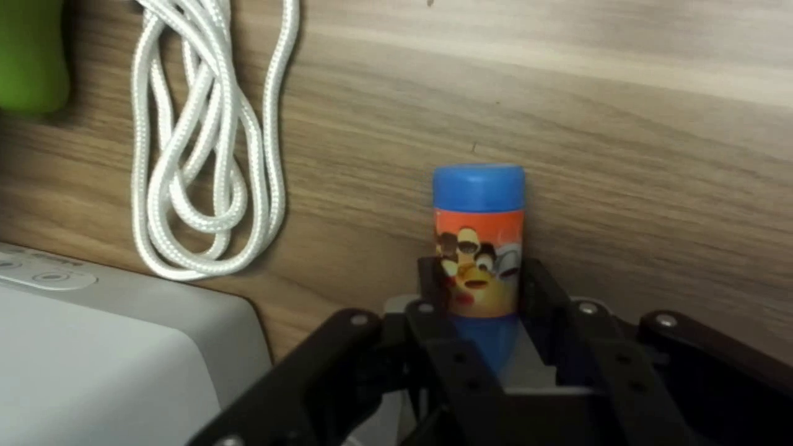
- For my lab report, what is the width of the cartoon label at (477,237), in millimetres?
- Somewhere near 27 mm.
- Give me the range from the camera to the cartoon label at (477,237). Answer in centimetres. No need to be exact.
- Close to 15 cm.
